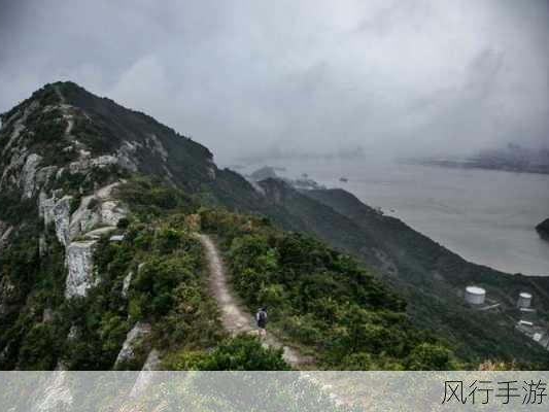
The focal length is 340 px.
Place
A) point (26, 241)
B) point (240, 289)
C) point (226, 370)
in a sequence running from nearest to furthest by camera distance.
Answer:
point (226, 370) → point (240, 289) → point (26, 241)

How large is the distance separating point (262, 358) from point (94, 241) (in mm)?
20192

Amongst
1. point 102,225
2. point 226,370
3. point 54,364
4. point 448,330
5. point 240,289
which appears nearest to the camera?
point 226,370

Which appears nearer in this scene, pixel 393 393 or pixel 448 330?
pixel 393 393

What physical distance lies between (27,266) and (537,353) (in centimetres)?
7577

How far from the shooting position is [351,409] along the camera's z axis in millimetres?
7733

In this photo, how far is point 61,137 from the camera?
51033 mm

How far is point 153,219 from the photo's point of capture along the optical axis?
2776cm

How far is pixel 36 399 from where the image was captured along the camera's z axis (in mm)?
16281

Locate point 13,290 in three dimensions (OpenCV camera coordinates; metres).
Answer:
(-26.01, 8.50, 32.61)

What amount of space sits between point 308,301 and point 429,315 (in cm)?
4463

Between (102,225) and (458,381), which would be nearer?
(458,381)

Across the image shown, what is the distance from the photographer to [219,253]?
879 inches

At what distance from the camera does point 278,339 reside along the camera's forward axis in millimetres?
12213

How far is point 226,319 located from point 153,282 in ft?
14.8

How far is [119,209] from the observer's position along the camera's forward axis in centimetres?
2980

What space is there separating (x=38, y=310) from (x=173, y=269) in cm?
1944

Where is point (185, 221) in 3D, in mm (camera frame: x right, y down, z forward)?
(-7465, 1359, 27998)

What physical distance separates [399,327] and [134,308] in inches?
461

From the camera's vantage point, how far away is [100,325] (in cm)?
1684

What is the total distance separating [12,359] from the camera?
24.7 m

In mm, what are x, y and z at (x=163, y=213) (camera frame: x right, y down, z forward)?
(-10410, 740, 31035)

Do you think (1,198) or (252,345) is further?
(1,198)
